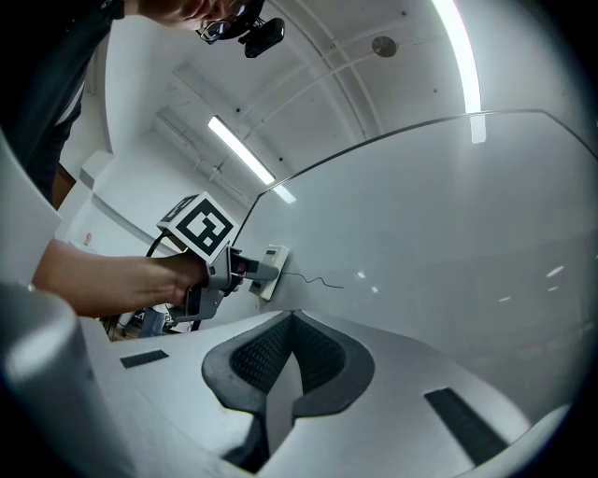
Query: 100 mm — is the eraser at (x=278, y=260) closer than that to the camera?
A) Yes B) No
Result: B) No
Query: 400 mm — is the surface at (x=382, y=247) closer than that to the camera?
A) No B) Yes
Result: B) Yes
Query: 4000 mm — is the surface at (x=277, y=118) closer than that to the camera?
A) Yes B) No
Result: A) Yes
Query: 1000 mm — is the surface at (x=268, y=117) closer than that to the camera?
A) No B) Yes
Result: A) No
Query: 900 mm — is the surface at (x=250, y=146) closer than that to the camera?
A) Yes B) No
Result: B) No
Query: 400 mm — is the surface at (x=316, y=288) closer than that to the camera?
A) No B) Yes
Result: B) Yes
